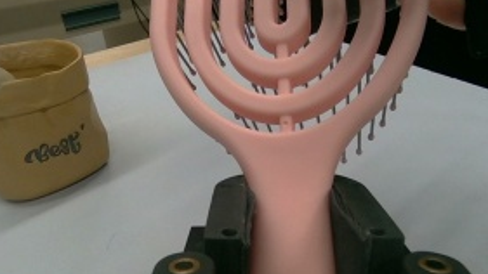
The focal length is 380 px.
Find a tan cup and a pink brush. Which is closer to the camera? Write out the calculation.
Tan cup: pixel (33, 127), depth ≈ 21.4 cm
Pink brush: pixel (289, 266), depth ≈ 8.5 cm
Compare the depths: 8.5 < 21.4
Closer: pink brush
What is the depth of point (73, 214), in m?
0.232
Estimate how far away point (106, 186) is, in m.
0.253
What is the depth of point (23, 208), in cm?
23.6
